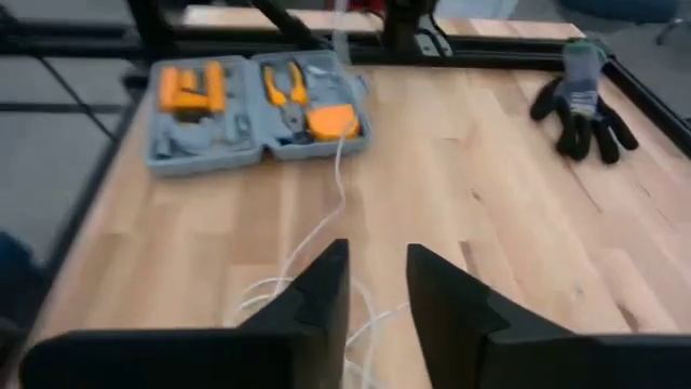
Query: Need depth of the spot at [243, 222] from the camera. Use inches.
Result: 13.5
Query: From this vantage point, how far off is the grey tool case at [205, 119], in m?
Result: 0.406
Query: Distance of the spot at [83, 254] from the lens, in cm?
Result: 30.7
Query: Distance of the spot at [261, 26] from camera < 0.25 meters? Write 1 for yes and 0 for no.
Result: 0
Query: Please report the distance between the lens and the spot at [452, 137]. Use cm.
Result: 44.8
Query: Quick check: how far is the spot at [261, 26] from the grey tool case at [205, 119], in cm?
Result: 26.1
